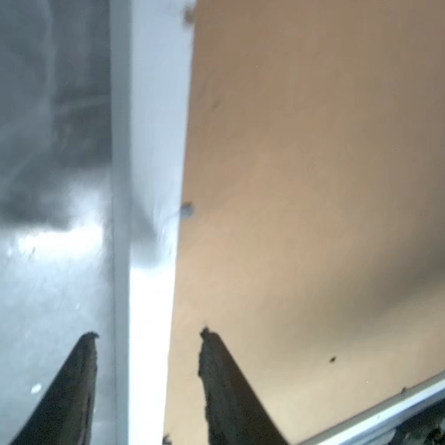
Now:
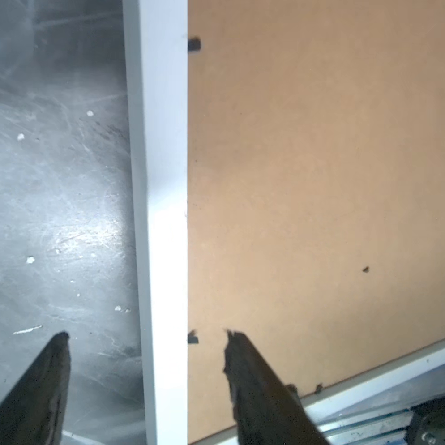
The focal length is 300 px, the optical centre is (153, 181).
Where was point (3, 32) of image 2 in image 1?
[7, 119]
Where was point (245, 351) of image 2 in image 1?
on the gripper
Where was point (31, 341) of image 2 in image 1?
out of view
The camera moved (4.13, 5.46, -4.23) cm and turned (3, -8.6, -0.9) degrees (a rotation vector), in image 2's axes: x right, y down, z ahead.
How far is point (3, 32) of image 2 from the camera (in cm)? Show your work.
Match in image 1: (7, 119)
Lens distortion: small, but non-square pixels can throw off triangulation
Depth by eye ≈ 14.8 cm
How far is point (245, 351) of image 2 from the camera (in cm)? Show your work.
Match in image 1: it moves with the camera, so can't triangulate
Depth by eye ≈ 8.2 cm
